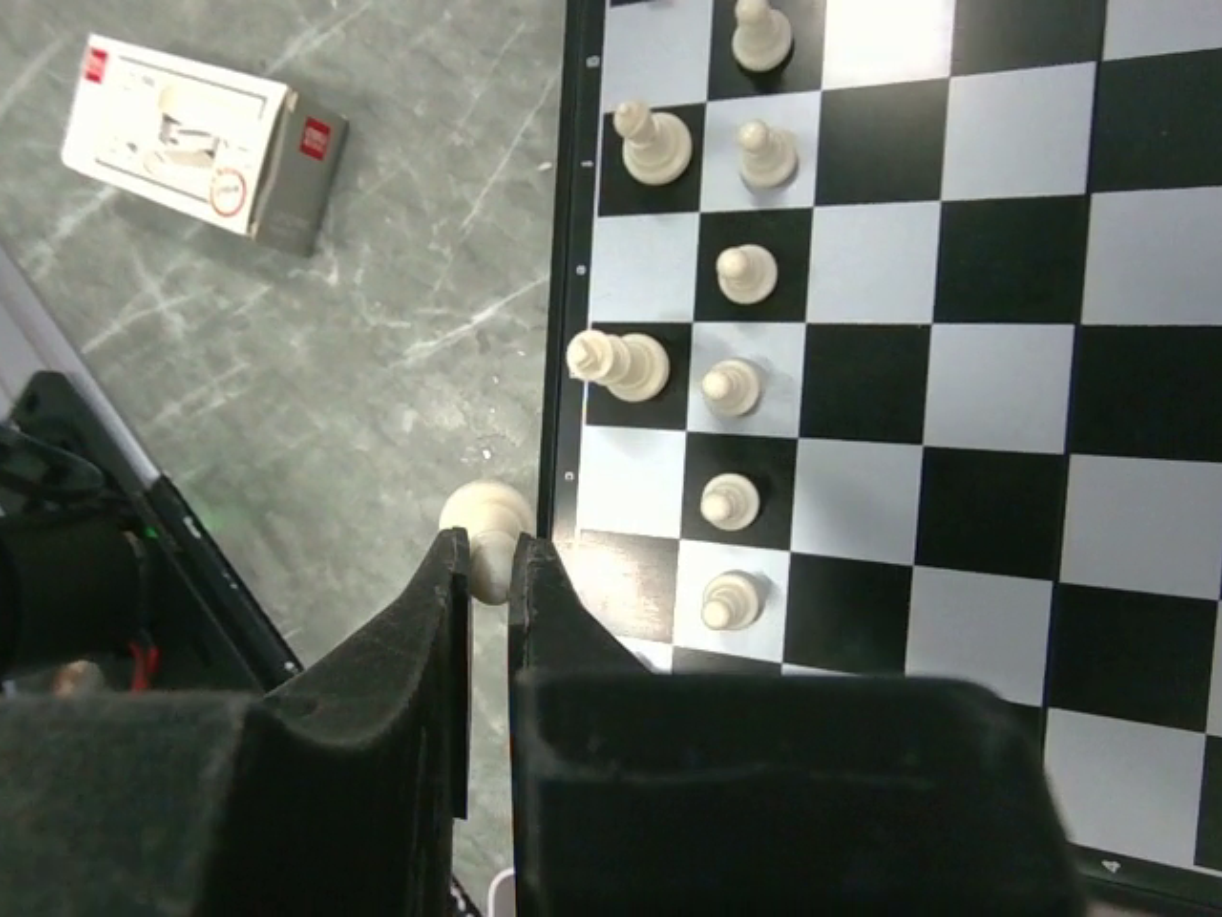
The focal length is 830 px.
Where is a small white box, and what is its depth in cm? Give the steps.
Pixel: (197, 134)
Edge pixels: (179, 211), (224, 68)
Size in the image = √((224 − 179)² + (211 − 68)²) = 150 px
True size ≈ 5.3 cm
Depth = focal length × true size ÷ size in the image = 830 × 5.3 ÷ 150 = 29.3 cm
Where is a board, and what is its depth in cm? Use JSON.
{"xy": [1030, 447], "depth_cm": 20.4}
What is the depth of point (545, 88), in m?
0.276
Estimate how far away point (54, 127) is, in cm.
38.2
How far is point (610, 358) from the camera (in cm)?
21.1
